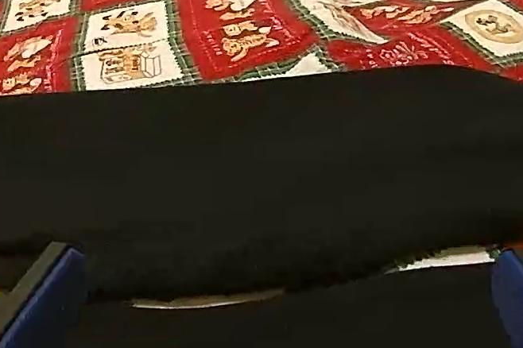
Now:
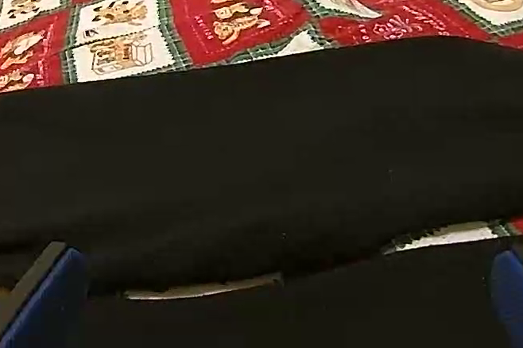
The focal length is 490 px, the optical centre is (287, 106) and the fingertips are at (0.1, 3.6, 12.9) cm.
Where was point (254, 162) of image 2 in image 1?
[262, 179]
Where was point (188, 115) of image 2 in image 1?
[197, 129]
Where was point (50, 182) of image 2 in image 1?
[56, 187]
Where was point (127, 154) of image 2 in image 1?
[135, 164]
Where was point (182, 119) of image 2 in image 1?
[191, 133]
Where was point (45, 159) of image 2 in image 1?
[52, 164]
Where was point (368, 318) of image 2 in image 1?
[369, 332]
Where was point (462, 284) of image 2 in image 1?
[463, 301]
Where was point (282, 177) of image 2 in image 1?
[289, 195]
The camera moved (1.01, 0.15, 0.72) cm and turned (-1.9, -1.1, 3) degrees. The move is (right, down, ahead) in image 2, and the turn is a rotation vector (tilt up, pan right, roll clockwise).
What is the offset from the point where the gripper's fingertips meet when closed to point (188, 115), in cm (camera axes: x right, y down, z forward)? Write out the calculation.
Same point in image 1: (197, 129)
Lens distortion: small
With the camera's turn undone = (197, 129) rotated by (1.9, 1.1, -3) degrees = (208, 117)
Disparity in x = 208 - 188 = 20 px
Pixels from centre = 208 - 287 = -79 px
Depth = (focal length * move right - pixels from centre * move ahead) / disparity = (490 * 1.01 - (-79) * 0.72) / 20 = (494.9 - (-56.88)) / 20 = 551.78 / 20 = 27.6 cm
Right of the camera = (x - centre x) * depth / focal length = (188 - 287) * 27.6 / 490 = -5.6 cm
Down from the camera = (y - centre y) * depth / focal length = (115 - 106) * 27.6 / 490 = 0.5 cm
Offset = (right, down, depth) - fingertips = (-5.6, 0.5, 27.6) - (0.1, 3.6, 12.9) = (-5.7, -3.1, 14.7) cm
Between the fingers? no
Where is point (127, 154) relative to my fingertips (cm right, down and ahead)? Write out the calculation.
Same point in image 1: (135, 164)
Lens distortion: small
With the camera's turn undone = (135, 164) rotated by (1.9, 1.1, -3) degrees = (149, 155)
Disparity in x = 149 - 127 = 22 px
Pixels from centre = 149 - 287 = -138 px
Depth = (focal length * move right - pixels from centre * move ahead) / disparity = (490 * 1.01 - (-138) * 0.72) / 22 = (494.9 - (-99.36)) / 22 = 594.26 / 22 = 27.0 cm
Right of the camera ≈ -9.2 cm
Down from the camera ≈ 2.7 cm
Offset = (right, down, depth) - fingertips = (-9.2, 2.7, 27.0) - (0.1, 3.6, 12.9) = (-9.3, -0.9, 14.1) cm
Between the fingers? no
